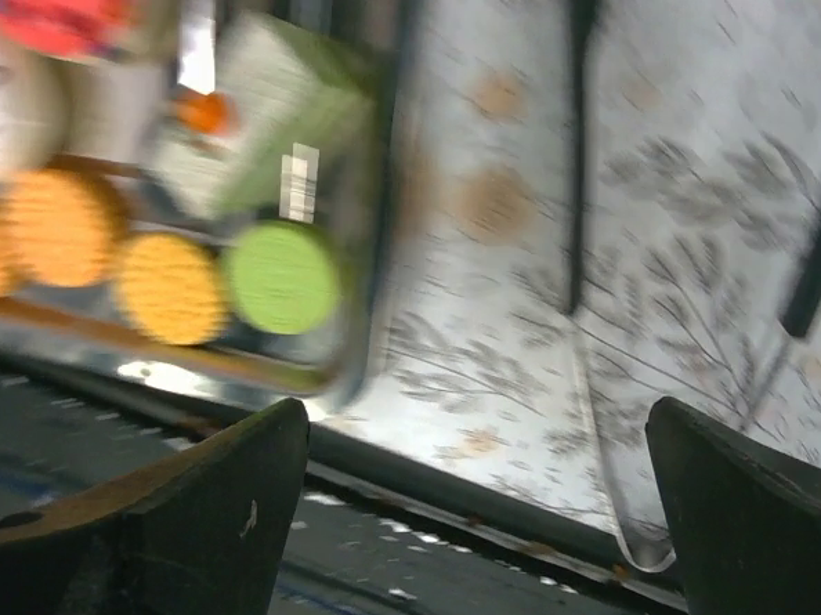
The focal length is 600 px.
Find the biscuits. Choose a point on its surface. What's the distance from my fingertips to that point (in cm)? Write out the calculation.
Where the fingertips would meet: at (477, 412), depth ≈ 14.9 cm
Biscuits: at (62, 227), depth ≈ 23.9 cm
Forward = object depth - fingertip depth = 23.9 - 14.9 = 9.0 cm
Right of the fingertips ≈ -16.8 cm
Down from the fingertips ≈ -6.3 cm
Total distance = √(forward² + right² + down²) = √(9.0² + (-16.8)² + (-6.3)²) = 20.1 cm
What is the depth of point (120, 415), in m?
0.282
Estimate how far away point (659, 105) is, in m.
0.201
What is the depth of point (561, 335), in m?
0.233
